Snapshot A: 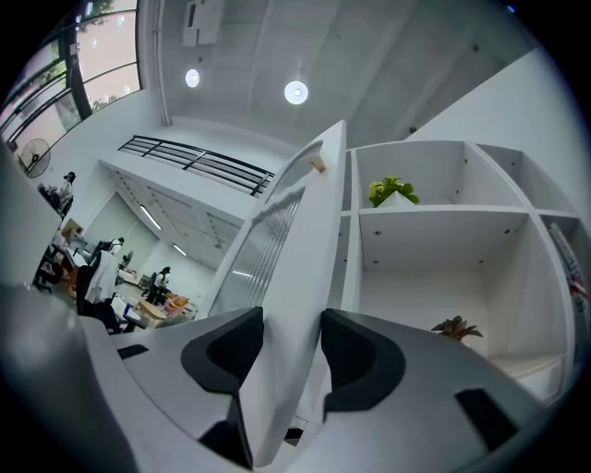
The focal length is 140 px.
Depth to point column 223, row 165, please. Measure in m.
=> Approximately 2.44 m.
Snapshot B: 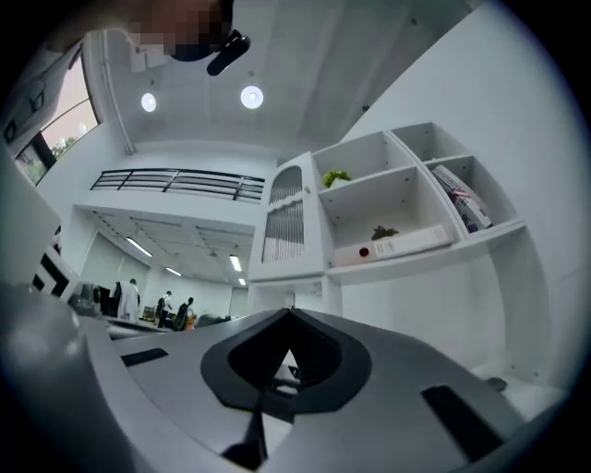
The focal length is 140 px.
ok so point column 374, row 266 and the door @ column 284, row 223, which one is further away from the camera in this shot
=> The door @ column 284, row 223.
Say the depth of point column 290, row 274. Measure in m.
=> Approximately 0.43 m.
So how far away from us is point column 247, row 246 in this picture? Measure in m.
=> Approximately 3.21 m.
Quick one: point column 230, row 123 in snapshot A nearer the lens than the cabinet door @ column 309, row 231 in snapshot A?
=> Nope.
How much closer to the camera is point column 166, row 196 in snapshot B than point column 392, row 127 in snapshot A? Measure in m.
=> 0.47 m.
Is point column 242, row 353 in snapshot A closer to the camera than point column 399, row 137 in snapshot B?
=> Yep.
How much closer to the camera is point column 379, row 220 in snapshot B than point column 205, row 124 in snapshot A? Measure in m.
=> 2.41 m.
